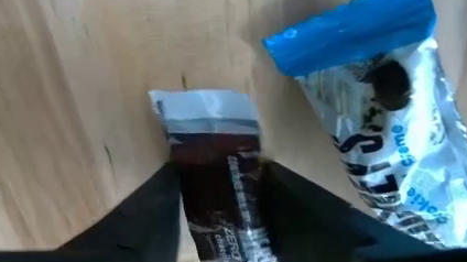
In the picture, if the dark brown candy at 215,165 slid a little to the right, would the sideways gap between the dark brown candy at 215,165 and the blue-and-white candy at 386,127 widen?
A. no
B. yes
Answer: A
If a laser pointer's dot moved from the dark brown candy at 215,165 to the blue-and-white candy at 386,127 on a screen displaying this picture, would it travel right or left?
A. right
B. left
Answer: A
